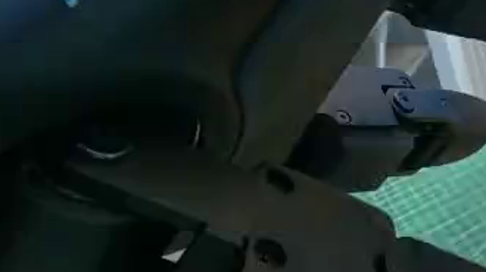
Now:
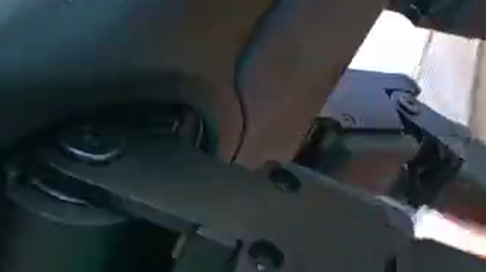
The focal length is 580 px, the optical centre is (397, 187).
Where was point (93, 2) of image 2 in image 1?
on the gripper
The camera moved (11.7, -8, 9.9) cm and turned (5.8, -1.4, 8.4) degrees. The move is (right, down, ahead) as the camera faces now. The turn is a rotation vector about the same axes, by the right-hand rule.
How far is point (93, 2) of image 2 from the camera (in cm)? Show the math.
Match in image 1: it moves with the camera, so can't triangulate
Depth by eye ≈ 5.2 cm
